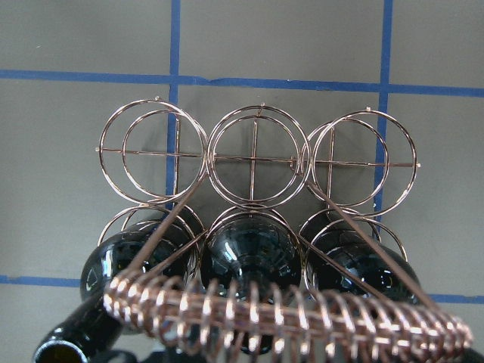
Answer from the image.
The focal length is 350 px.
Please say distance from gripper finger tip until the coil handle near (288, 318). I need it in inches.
around 1.9 inches
